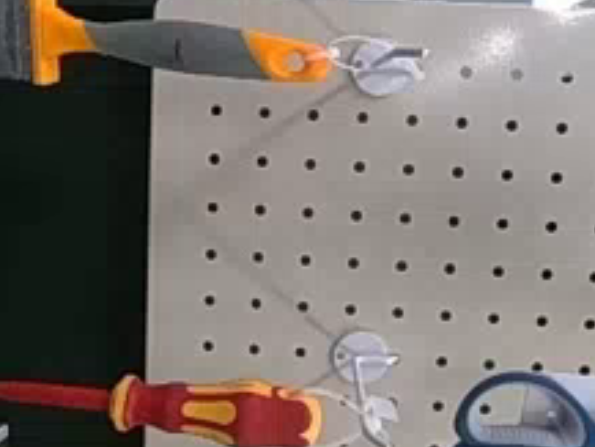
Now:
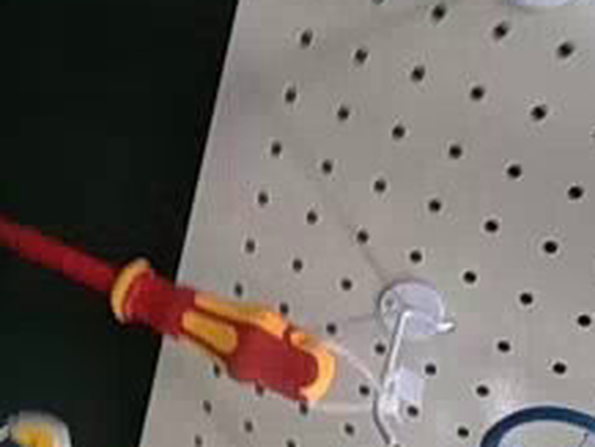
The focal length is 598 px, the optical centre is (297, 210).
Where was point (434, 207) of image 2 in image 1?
[353, 264]
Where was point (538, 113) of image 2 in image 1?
[408, 170]
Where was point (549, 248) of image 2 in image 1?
[449, 269]
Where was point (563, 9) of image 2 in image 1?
[403, 92]
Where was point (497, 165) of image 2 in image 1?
[391, 218]
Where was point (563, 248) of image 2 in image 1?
[459, 266]
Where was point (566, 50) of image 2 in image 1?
[413, 120]
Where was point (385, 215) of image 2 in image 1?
[316, 283]
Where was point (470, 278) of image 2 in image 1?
[398, 313]
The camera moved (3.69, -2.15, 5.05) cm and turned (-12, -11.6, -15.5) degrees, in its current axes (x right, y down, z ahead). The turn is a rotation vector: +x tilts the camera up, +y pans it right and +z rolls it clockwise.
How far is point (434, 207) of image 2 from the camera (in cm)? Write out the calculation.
Same point in image 1: (353, 264)
Lens distortion: small
Corrected for the turn = (353, 264) rotated by (12, 11.6, 15.5) degrees = (478, 170)
Shift in x = 478 - 434 = 44 px
Pixels from centre = 478 - 297 = 181 px
Depth = (focal length * move right - pixels from centre * move ahead) / shift = (598 * 3.69 - 181 * 5.05) / 44 = (2206.62 - 914.05) / 44 = 1292.57 / 44 = 29.4 cm
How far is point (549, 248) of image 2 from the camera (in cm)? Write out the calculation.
Same point in image 1: (449, 269)
Lens distortion: small
Corrected for the turn = (449, 269) rotated by (12, 11.6, 15.5) degrees = (578, 203)
Shift in y = 203 - 248 = -45 px
Pixels from centre = 203 - 210 = -7 px
Depth = (focal length * move down - pixels from centre * move ahead) / shift = (598 * (-2.15) - (-7) * 5.05) / (-45) = (-1285.7 - (-35.35)) / (-45) = -1250.35 / (-45) = 27.8 cm
